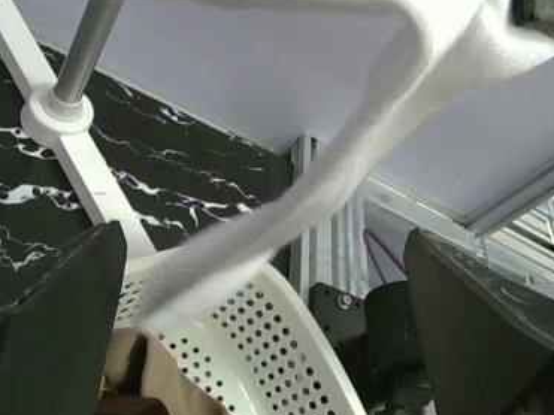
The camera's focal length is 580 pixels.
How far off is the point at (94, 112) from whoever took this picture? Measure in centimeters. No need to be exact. 56 cm
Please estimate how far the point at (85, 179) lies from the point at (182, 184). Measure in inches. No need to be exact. 4 in
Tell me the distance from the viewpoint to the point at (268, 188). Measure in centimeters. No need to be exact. 64 cm
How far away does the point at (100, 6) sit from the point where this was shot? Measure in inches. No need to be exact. 16 in
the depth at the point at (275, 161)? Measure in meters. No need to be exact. 0.68 m
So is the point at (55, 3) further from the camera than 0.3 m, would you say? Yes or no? Yes
